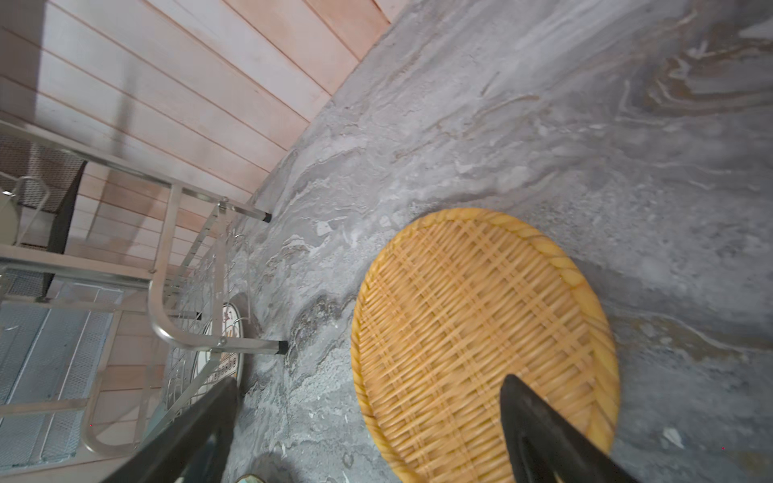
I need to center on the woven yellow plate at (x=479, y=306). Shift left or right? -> From what I can see, right.
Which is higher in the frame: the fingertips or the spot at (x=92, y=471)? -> In the frame, the fingertips appear higher than the spot at (x=92, y=471).
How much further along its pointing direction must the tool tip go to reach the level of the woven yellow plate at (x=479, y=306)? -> 9.0 cm ahead.
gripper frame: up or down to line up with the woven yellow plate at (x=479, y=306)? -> The gripper should go down.
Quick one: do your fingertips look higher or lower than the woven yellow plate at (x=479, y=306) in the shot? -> The fingertips are lower in the shot.
